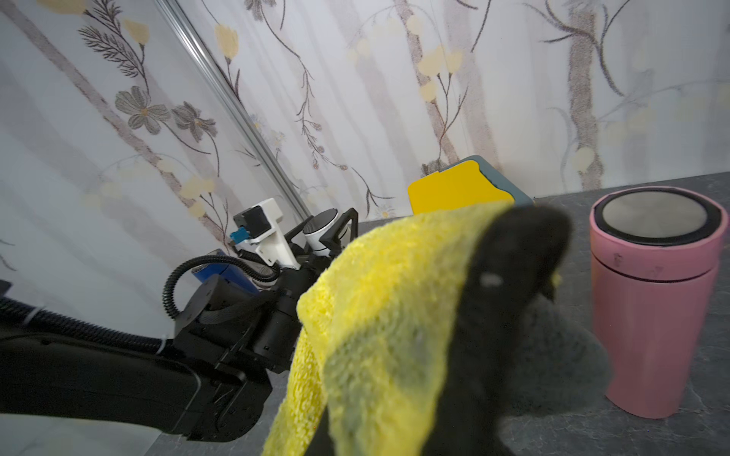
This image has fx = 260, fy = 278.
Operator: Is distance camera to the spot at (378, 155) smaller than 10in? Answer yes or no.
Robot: No.
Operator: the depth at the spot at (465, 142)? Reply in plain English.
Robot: It's 23.1in away.
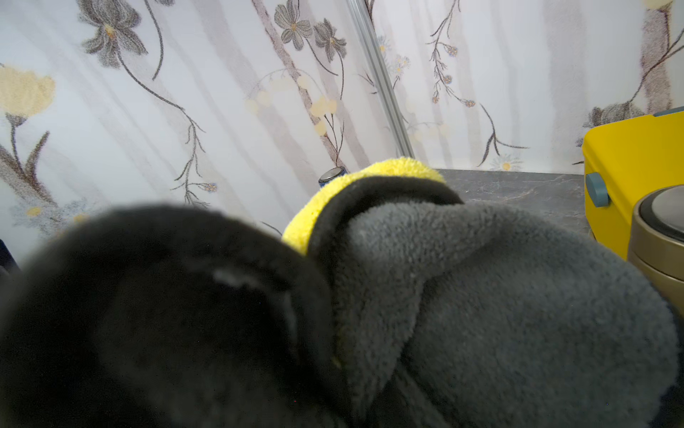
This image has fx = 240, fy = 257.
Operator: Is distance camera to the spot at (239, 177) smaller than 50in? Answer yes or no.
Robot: Yes.
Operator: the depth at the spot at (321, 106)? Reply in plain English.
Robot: It's 26.9in away.
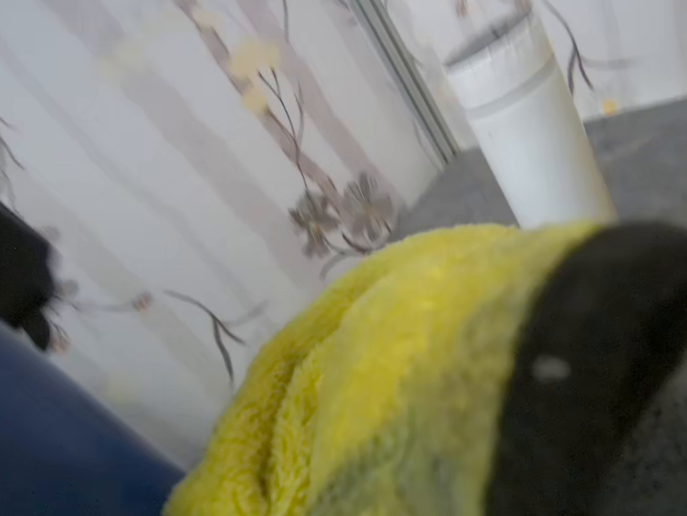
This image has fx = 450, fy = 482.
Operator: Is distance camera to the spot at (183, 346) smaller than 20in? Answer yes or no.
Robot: No.
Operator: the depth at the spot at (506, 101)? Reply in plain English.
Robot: It's 10.6in away.
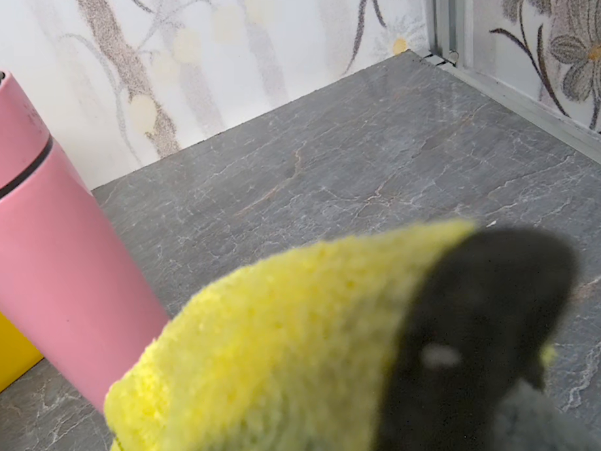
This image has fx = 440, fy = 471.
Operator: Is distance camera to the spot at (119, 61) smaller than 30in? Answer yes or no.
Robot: Yes.
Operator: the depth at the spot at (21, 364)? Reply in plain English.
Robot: It's 13.3in away.
